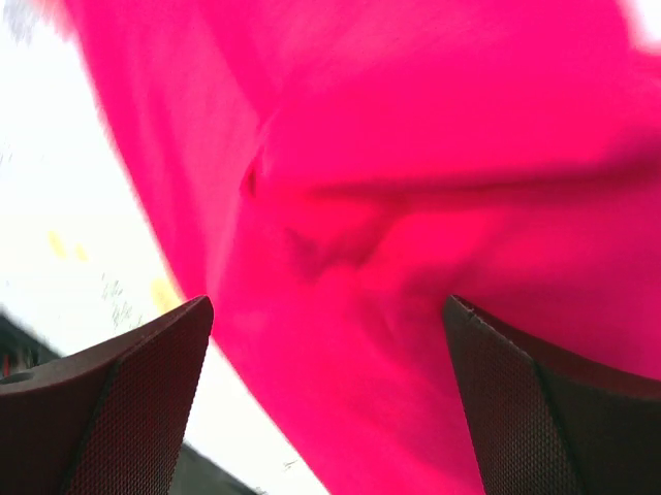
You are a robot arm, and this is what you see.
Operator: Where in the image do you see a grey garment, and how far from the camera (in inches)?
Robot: grey garment not visible
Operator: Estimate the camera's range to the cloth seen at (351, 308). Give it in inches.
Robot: 6.9
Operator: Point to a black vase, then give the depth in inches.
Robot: not in the image
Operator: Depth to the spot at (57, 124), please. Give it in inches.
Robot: 11.1
